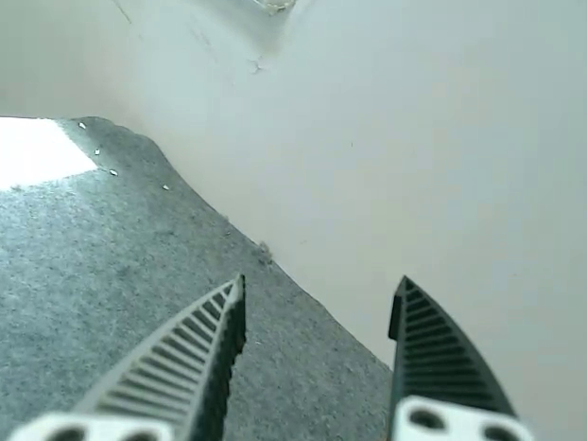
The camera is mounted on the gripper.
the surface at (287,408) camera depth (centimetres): 39
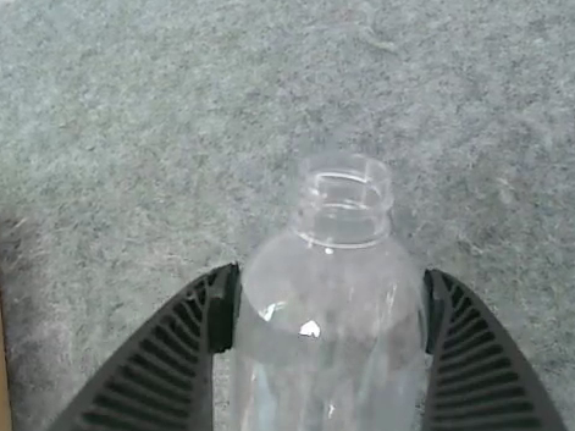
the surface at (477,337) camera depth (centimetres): 11
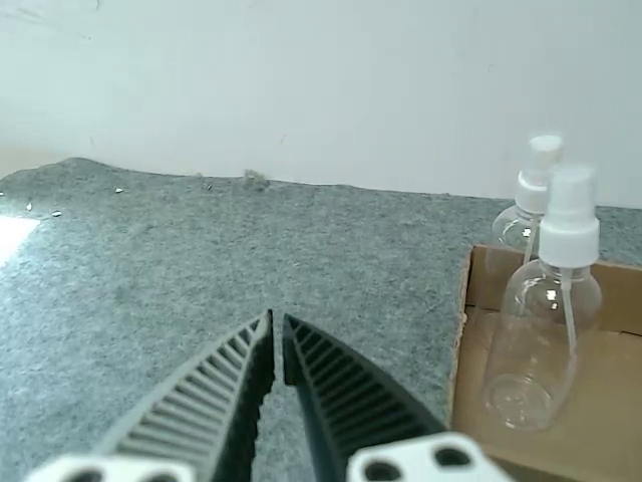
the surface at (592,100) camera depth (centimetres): 44
